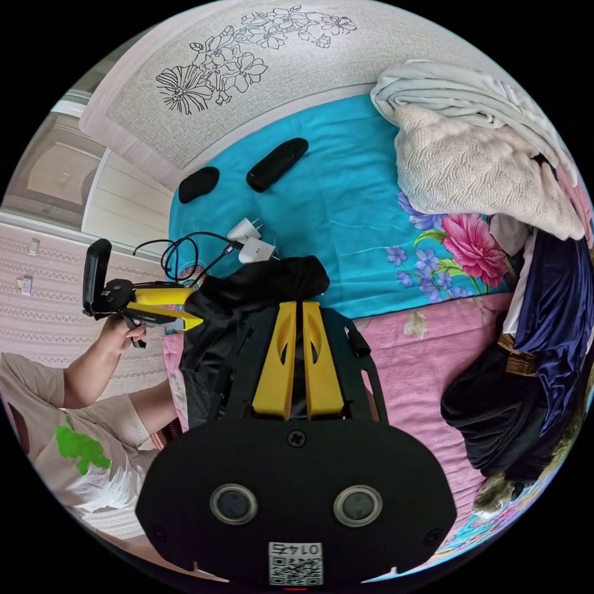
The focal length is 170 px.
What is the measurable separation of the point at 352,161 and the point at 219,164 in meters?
0.36

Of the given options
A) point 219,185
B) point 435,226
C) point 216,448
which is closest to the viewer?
point 216,448

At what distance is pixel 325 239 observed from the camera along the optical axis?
0.26 meters

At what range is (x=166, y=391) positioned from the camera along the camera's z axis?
489 millimetres

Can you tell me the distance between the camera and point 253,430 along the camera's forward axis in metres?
0.05

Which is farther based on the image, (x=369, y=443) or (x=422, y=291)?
(x=422, y=291)

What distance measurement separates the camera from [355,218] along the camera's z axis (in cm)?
24.5

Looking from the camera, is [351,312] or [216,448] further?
[351,312]

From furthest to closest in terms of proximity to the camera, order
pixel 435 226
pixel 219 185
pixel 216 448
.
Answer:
1. pixel 219 185
2. pixel 435 226
3. pixel 216 448

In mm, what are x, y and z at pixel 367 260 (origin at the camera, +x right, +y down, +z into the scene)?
(99, -63, 235)

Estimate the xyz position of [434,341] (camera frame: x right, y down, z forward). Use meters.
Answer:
(0.185, 0.051, 0.191)

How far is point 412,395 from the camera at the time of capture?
19.1cm

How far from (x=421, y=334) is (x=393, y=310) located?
0.170ft

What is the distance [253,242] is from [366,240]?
18.5 centimetres

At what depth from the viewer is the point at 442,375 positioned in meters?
0.18

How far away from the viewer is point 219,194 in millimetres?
361

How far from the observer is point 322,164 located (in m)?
0.27

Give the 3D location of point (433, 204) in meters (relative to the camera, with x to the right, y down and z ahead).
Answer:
(0.173, -0.127, 0.159)

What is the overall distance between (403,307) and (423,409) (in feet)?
0.50

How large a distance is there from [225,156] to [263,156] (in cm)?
14.1

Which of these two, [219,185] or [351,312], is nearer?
[351,312]

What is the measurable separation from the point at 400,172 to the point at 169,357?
649mm

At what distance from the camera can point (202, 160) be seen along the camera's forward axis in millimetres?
365
